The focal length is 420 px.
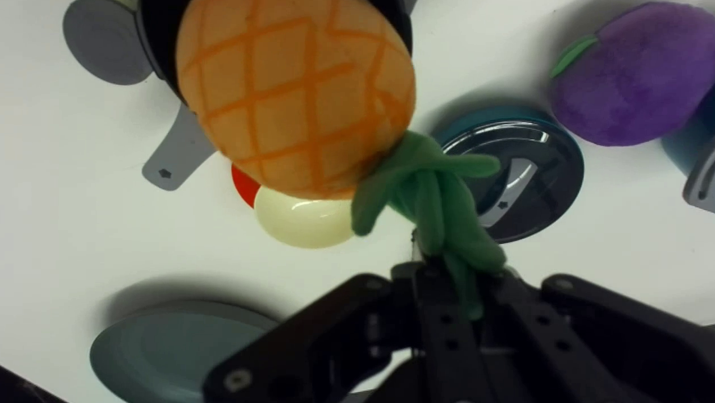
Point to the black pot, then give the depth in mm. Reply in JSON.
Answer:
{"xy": [160, 33], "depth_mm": 186}

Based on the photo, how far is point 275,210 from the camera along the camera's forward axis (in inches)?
11.96

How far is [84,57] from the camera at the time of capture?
8.29 inches

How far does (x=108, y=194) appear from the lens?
1.142ft

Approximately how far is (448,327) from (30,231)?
425 mm

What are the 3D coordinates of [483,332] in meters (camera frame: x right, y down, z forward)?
(0.037, 0.038, 0.122)

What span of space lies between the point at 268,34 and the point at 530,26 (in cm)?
19.4

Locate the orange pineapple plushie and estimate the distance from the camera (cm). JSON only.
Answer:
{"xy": [302, 99], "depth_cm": 12.4}

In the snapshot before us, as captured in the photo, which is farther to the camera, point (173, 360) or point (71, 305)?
point (173, 360)

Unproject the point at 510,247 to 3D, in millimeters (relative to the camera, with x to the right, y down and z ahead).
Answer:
(135, 41, 366)

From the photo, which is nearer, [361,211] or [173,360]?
[361,211]

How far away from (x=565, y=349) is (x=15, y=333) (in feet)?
2.001

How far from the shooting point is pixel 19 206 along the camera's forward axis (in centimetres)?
35.9

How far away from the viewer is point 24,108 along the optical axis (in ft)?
0.977

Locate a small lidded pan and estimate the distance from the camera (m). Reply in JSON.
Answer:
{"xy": [523, 178], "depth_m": 0.274}

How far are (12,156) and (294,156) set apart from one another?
1.034 feet

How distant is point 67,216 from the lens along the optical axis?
36.6cm

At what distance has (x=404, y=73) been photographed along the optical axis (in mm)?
138

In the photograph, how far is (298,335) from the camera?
9.9 cm

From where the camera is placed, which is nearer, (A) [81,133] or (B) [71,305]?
(A) [81,133]
